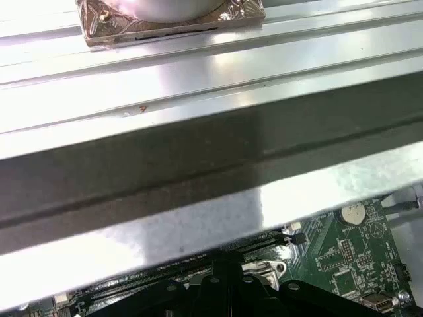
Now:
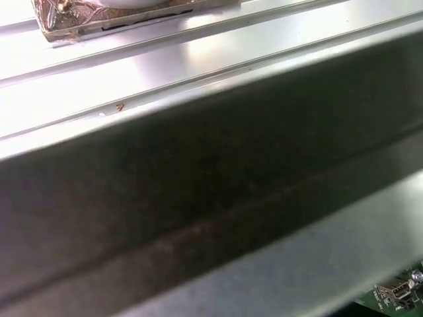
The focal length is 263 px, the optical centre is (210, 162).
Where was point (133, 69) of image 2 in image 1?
[159, 76]
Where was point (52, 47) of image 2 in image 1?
[90, 51]
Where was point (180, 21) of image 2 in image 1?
[206, 37]
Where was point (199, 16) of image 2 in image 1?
[223, 33]
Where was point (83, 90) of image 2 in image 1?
[113, 91]
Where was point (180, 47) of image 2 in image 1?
[203, 60]
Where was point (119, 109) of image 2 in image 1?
[142, 111]
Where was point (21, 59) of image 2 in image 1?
[63, 59]
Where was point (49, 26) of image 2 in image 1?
[90, 33]
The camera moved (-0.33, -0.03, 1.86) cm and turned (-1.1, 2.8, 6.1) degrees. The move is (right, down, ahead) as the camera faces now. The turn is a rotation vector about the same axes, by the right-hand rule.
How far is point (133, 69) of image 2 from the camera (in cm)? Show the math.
Match in image 1: (159, 76)
Lens distortion: small
With the camera's turn undone = (159, 76) rotated by (1.1, -2.8, -6.1) degrees = (136, 76)
Shift in y = 76 - 69 = 7 px, too small to triangulate
Depth by eye ≈ 20.7 cm
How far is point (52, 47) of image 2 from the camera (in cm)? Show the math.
Match in image 1: (90, 51)
Lens distortion: small
With the camera's turn undone = (90, 51) rotated by (1.1, -2.8, -6.1) degrees = (61, 57)
Shift in y = 57 - 47 = 10 px
Pixels from centre = 57 - 162 = -105 px
Depth = (focal length * move down - pixels from centre * move ahead) / shift = (263 * (-0.03) - (-105) * 1.86) / 10 = (-7.89 - (-195.3)) / 10 = 187.41 / 10 = 18.7 cm
